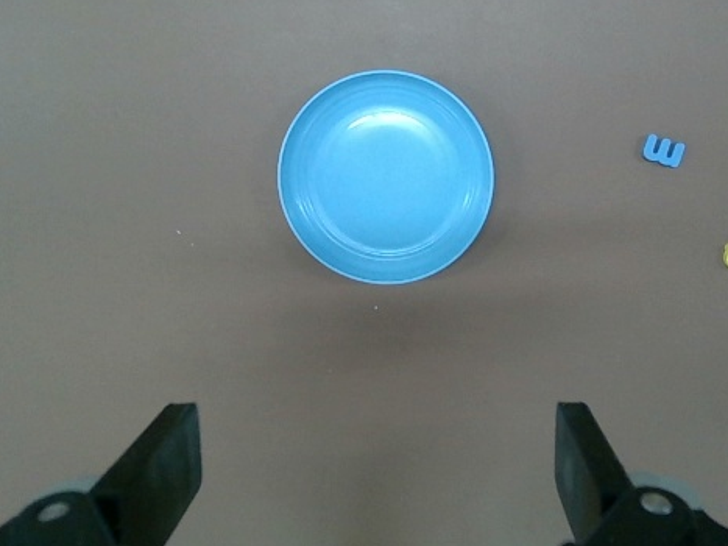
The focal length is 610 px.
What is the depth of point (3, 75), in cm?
56.8
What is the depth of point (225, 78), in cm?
56.6
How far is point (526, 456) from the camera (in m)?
0.616
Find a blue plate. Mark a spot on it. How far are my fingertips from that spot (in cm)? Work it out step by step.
Where the fingertips would meet: pixel (380, 416), depth ≈ 16.4 cm
Blue plate: pixel (387, 161), depth ≈ 56.9 cm
Forward = object depth − fingertip depth = 56.9 − 16.4 = 40.5 cm
Right of the fingertips ≈ -1.8 cm
Down from the fingertips ≈ -8.7 cm
Straight-line distance = √(forward² + right² + down²) = √(40.5² + (-1.8)² + (-8.7)²) = 41.5 cm
